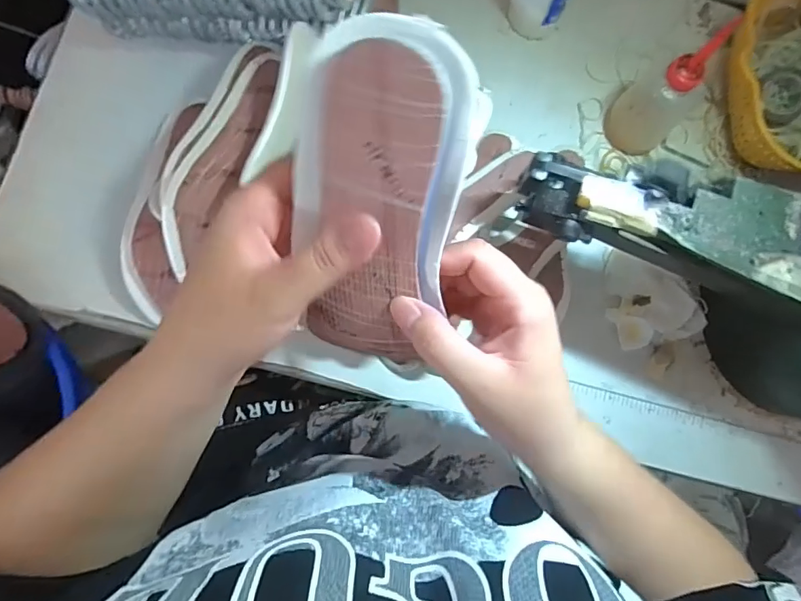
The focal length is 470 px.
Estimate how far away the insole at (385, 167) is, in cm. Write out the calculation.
Endpoints: (416, 17), (344, 348)
True span ≈ 16.4 cm
Apparent span = sqrt((416 - 344)^2 + (348 - 17)^2) = 339 px
Distance = focal length * true span / apparent span = 470 * 16.4 / 339 = 22.7 cm
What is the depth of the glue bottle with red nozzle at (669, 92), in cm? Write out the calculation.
Endpoints: (611, 145), (741, 15)
True span ≈ 17.5 cm
Apparent span = sqrt((741 - 611)^2 + (145 - 15)^2) = 184 px
Distance = focal length * true span / apparent span = 470 * 17.5 / 184 = 44.7 cm
